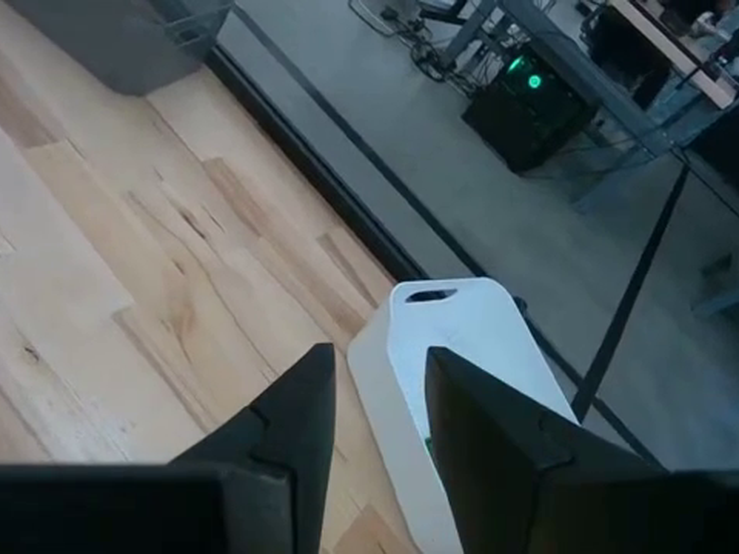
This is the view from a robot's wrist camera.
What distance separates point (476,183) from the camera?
That's 2499 millimetres.
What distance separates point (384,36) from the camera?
That's 2903 millimetres.
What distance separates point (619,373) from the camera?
That's 2245 millimetres.
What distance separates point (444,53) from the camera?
That's 3027 millimetres.
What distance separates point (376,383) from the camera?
That's 381 millimetres.
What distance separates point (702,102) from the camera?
That's 2644 millimetres.
